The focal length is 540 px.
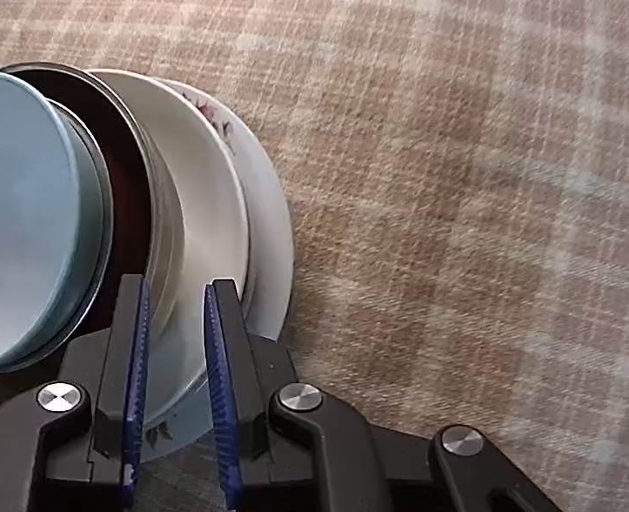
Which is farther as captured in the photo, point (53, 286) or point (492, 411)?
point (492, 411)

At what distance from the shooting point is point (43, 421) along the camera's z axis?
68 millimetres

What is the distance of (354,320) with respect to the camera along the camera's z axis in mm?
247

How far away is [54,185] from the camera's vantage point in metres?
0.152

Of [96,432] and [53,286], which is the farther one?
[53,286]

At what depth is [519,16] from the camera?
26.0cm

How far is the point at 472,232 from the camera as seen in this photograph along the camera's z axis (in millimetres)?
248

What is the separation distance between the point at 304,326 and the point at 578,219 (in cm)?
14.2

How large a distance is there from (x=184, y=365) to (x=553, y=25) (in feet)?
0.822

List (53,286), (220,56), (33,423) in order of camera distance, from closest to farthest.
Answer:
(33,423)
(53,286)
(220,56)

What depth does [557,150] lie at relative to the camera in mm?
245

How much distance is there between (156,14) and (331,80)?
12.5 cm

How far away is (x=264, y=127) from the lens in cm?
27.6

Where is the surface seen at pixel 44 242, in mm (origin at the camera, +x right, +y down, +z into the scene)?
(-83, -2, 152)

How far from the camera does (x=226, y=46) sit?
0.287m

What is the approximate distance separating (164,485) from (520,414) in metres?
0.172

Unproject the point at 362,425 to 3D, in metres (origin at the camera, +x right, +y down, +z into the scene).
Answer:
(0.009, 0.026, 0.081)
